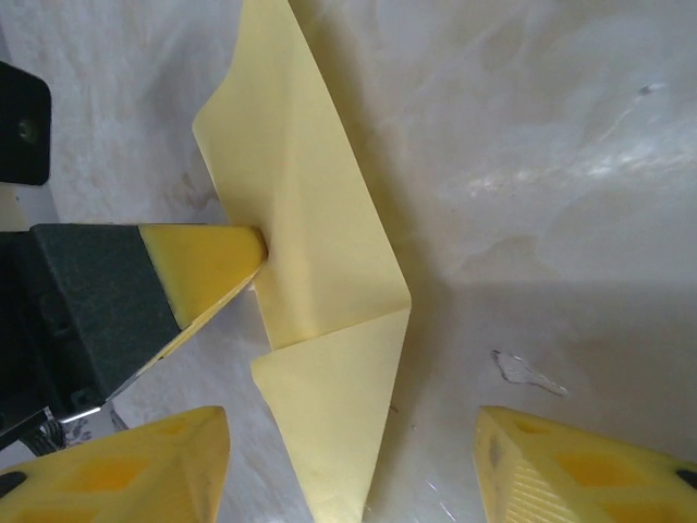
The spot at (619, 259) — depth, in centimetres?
The camera is 7.4 cm from the spot at (619, 259).
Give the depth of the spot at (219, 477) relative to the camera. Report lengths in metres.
Around 0.089 m.
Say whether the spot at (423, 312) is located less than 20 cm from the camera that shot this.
yes
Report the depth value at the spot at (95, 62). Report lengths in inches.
I'd estimate 11.0 in.
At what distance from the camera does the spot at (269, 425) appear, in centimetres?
21.0 cm from the camera.
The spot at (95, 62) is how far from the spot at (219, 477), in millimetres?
Best guess: 295 mm.
